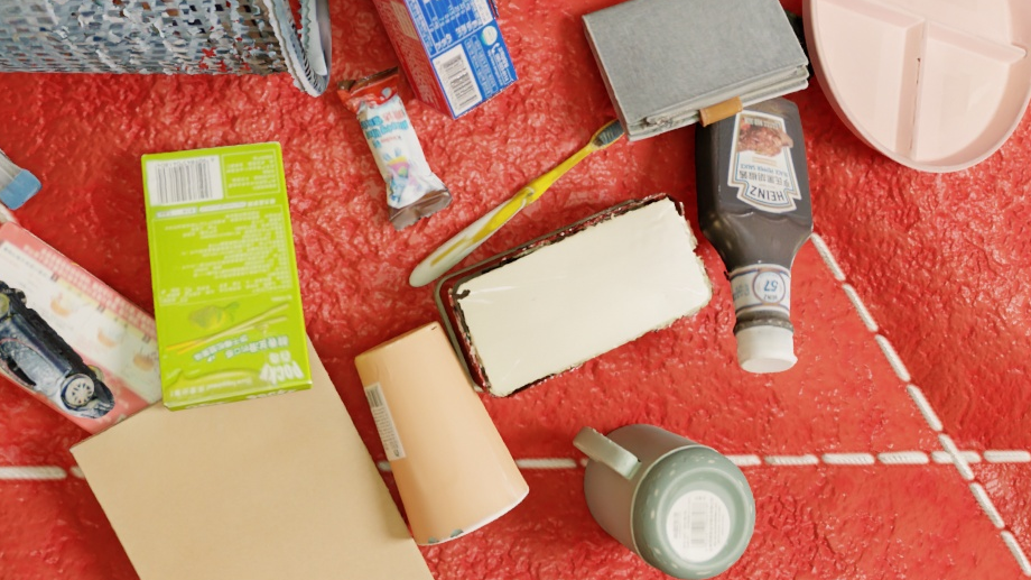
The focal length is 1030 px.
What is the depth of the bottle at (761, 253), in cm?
69.4
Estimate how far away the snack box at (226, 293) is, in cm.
62.4
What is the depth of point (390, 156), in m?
0.663
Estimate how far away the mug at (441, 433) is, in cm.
65.0
